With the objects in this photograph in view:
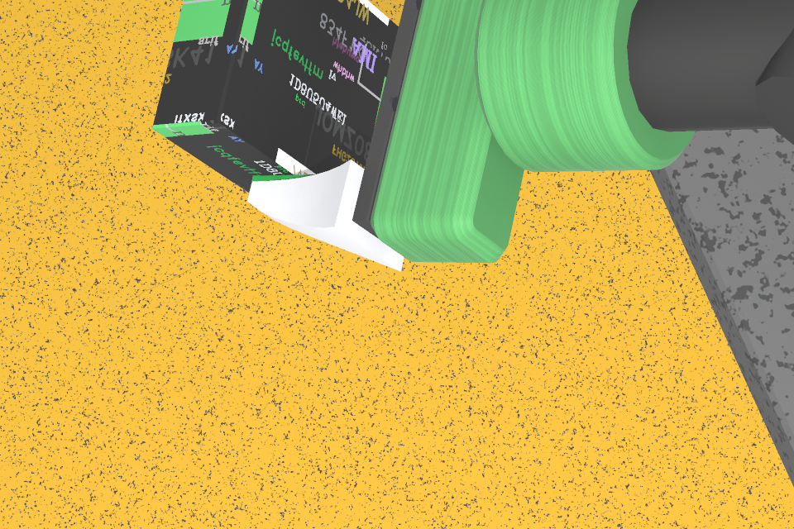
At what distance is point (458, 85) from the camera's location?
1.874ft

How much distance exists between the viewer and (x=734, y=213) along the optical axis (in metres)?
0.707

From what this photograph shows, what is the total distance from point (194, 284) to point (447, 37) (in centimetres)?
84.1

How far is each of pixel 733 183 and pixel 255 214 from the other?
2.425 feet

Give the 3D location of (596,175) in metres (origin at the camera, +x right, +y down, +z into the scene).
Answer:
(0.145, -0.064, 1.417)

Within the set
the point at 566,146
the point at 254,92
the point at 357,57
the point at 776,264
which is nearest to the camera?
the point at 566,146

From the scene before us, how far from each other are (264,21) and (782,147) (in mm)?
215

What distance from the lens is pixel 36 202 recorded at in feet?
4.654

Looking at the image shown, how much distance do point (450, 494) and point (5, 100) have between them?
0.436m

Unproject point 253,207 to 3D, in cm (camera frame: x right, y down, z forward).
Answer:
(-10.4, -4.1, 141.5)

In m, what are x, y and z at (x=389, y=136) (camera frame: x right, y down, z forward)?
(-0.002, -0.038, 0.583)

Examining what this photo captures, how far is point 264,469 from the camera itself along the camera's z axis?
137.0 cm

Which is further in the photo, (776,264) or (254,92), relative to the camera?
(776,264)

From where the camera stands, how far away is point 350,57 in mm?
638

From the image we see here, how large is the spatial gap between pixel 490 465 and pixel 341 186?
811 millimetres

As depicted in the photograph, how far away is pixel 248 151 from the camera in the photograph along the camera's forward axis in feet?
1.968

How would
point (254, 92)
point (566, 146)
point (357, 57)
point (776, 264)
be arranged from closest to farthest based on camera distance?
point (566, 146)
point (254, 92)
point (357, 57)
point (776, 264)

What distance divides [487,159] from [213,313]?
33.57 inches

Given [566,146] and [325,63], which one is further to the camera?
[325,63]

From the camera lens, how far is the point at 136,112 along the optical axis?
1434 mm

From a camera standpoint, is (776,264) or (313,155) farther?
(776,264)

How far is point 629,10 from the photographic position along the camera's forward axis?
537 millimetres

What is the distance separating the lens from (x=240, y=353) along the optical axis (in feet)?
4.559
